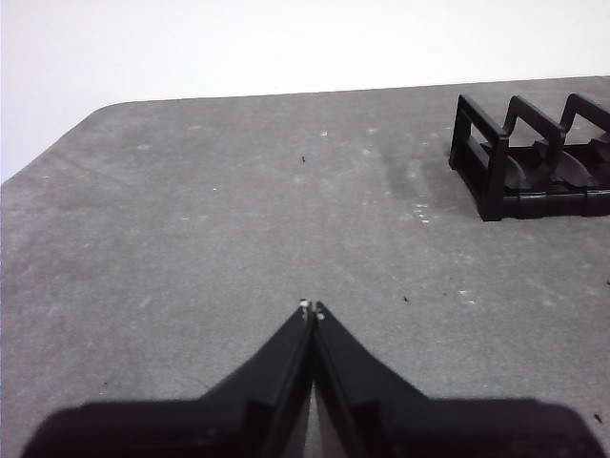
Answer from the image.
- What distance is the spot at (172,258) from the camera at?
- 36.3 centimeters
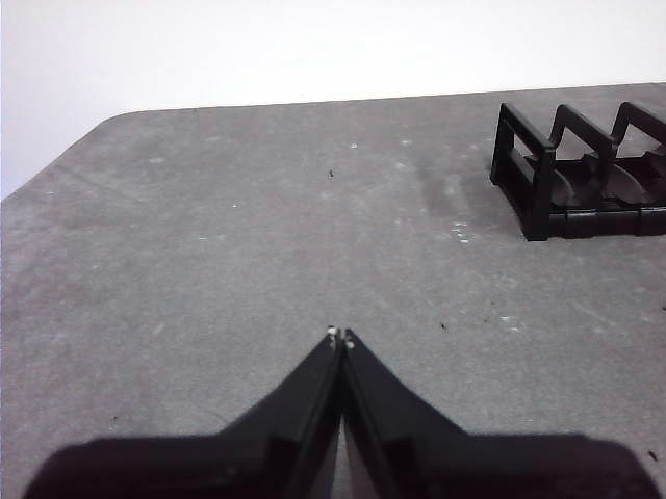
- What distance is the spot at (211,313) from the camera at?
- 32.9 centimeters
